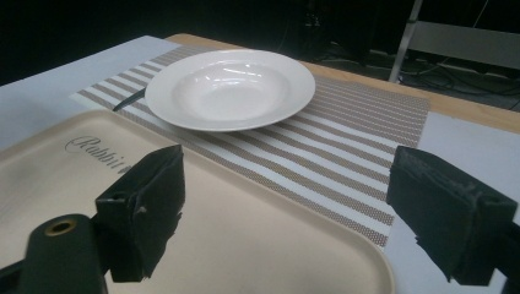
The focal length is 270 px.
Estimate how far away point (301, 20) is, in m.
1.604
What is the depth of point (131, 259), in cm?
6.4
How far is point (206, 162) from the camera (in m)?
0.265
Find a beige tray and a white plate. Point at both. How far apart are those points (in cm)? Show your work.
Beige tray: pixel (253, 245), depth ≈ 20.6 cm
White plate: pixel (229, 90), depth ≈ 38.2 cm
Offset in the image plane ≈ 16.2 cm
Depth offset = 38.2 − 20.6 = 17.6 cm
Total distance = √(offset in the image plane² + depth offset²) = √(16.2² + 17.6²) = 23.9 cm
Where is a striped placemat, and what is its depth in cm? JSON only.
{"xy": [318, 156], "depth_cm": 28.4}
